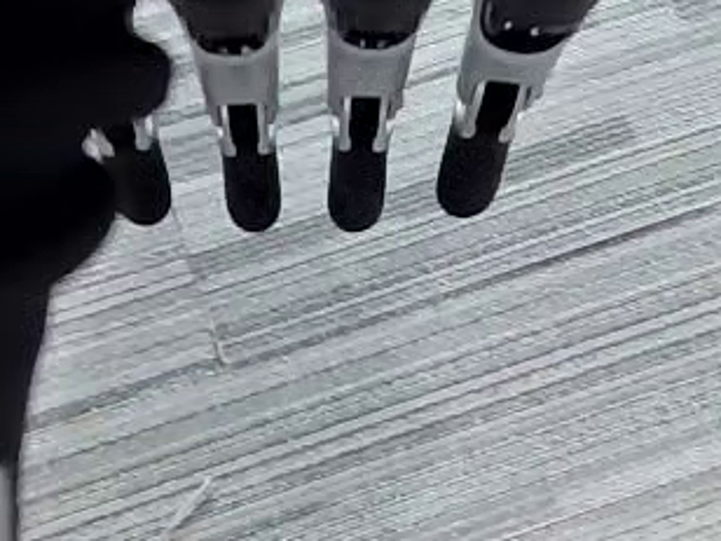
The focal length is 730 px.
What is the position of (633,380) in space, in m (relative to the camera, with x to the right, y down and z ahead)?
(0.221, 0.090, 0.593)

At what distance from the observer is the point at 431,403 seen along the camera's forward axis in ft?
1.915

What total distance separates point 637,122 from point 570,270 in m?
0.159

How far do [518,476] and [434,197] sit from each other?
25.2 centimetres

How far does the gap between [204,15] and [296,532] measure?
0.485m

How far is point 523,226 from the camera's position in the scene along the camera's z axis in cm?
64.8

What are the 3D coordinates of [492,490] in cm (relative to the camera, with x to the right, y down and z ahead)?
(10.4, 17.2, 55.6)

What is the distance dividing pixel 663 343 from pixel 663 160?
0.170m

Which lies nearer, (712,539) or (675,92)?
(712,539)

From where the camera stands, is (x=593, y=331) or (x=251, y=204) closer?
(x=251, y=204)

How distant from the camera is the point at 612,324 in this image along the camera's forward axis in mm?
612

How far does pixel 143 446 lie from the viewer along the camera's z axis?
0.567 metres

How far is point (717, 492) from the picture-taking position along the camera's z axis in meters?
0.557

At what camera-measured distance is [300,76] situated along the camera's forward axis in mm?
707

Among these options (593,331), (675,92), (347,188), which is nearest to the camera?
(347,188)

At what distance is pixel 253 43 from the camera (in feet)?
0.467

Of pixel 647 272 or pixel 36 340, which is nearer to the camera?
pixel 36 340

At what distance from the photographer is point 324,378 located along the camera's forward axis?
59.2 cm

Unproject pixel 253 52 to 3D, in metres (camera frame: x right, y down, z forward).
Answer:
(-0.020, -0.040, 0.145)

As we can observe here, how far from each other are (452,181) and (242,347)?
458 mm

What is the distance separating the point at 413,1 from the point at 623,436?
532 millimetres

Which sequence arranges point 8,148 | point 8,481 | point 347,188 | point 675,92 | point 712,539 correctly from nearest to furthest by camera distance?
point 8,148
point 8,481
point 347,188
point 712,539
point 675,92

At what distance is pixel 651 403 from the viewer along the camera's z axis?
0.585 metres
